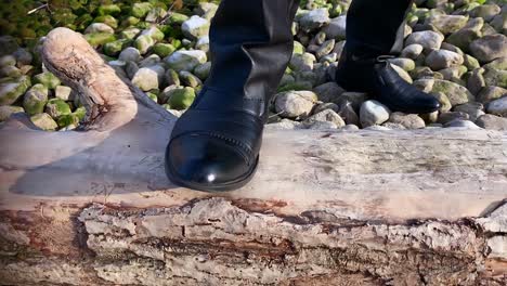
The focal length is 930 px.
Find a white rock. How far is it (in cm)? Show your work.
Location: (295, 103)
Edges: (275, 106), (316, 100)
Span in the image = √((316 - 275)² + (106 - 100)²) = 41 px
Actual span ≈ 6.8 cm
Distance from the camera = focal length × actual span / span in the image = 930 × 6.8 / 41 = 154.2 cm
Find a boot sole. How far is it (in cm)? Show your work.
Location: (212, 186)
Edges: (171, 181), (250, 180)
Span in the image = √((250 - 171)² + (181 - 180)²) = 79 px
Actual span ≈ 8.9 cm
Distance from the camera = focal length × actual span / span in the image = 930 × 8.9 / 79 = 104.8 cm
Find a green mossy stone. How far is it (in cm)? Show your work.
Location: (100, 38)
Edges: (85, 38), (115, 37)
Span in the image = √((115 - 85)² + (38 - 37)²) = 30 px
Actual span ≈ 5.7 cm
Distance from the camera = focal length × actual span / span in the image = 930 × 5.7 / 30 = 176.7 cm
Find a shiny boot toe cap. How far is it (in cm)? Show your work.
Location: (205, 163)
Edges: (166, 156), (250, 168)
Span in the image = √((250 - 166)² + (168 - 156)²) = 85 px
Actual span ≈ 9.6 cm
Distance from the camera = focal length × actual span / span in the image = 930 × 9.6 / 85 = 105.0 cm
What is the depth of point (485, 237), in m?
1.014
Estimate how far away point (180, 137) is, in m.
1.084
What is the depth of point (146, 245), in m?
1.046
